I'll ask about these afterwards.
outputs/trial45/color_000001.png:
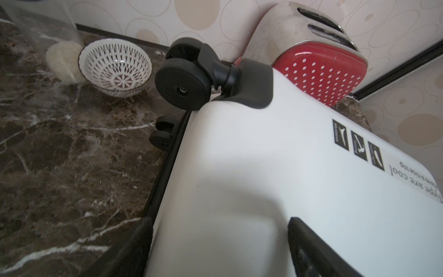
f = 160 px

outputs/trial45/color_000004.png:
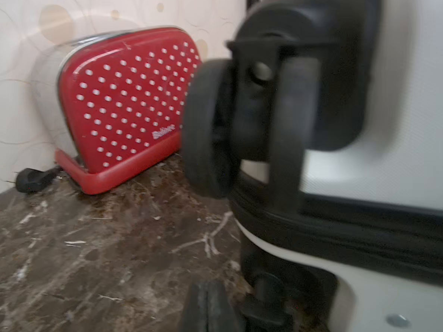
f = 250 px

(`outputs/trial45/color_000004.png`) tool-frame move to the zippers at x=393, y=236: Right 3.4 in / up 0.1 in / forward 0.9 in.
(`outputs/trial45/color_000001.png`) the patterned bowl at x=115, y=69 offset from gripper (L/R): Left 8.3 in.
